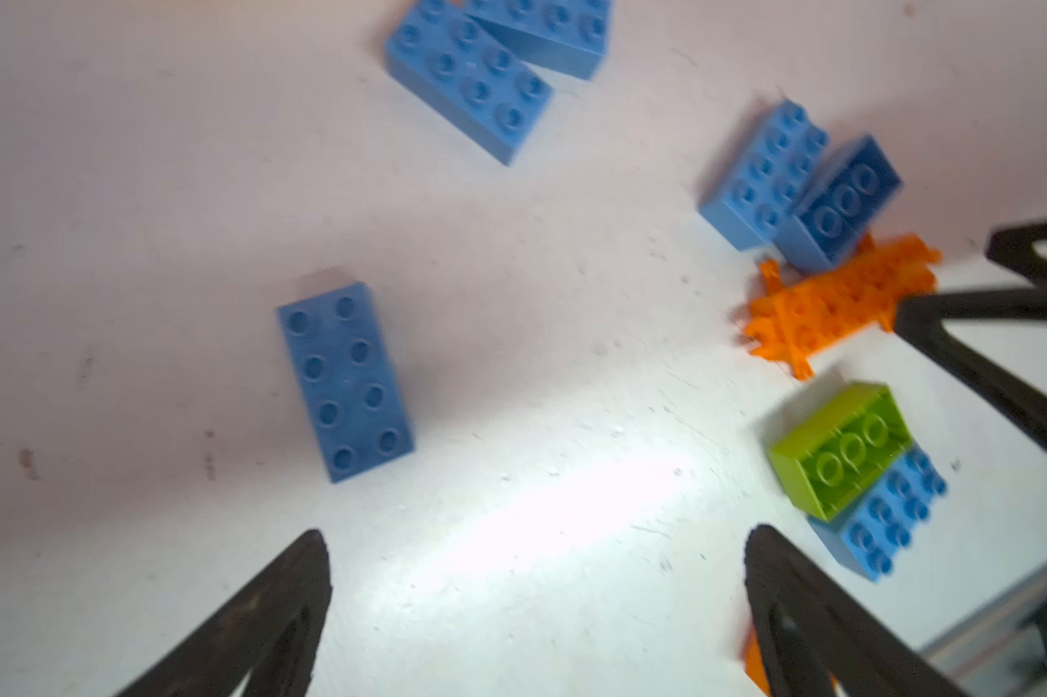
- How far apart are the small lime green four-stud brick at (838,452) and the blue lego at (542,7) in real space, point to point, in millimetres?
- 234 millimeters.
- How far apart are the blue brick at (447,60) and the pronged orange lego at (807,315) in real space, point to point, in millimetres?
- 195 millimeters.
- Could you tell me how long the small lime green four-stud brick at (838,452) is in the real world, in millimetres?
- 69 millimeters.
